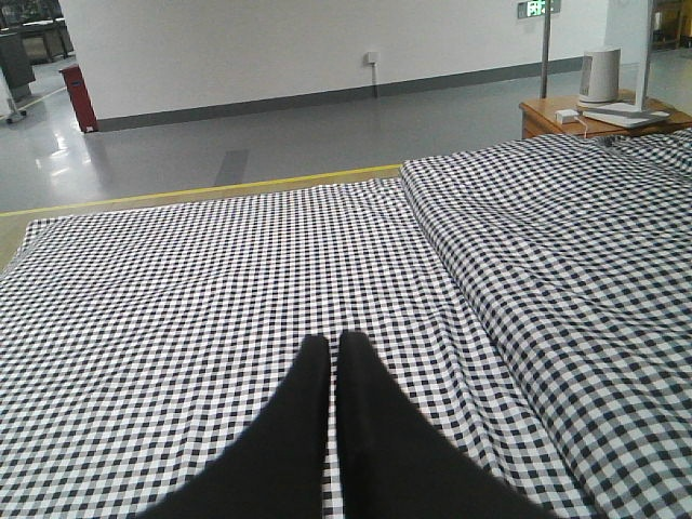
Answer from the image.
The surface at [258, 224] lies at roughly 132 centimeters from the camera.
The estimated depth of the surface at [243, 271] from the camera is 110 centimeters.
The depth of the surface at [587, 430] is 58 centimeters.
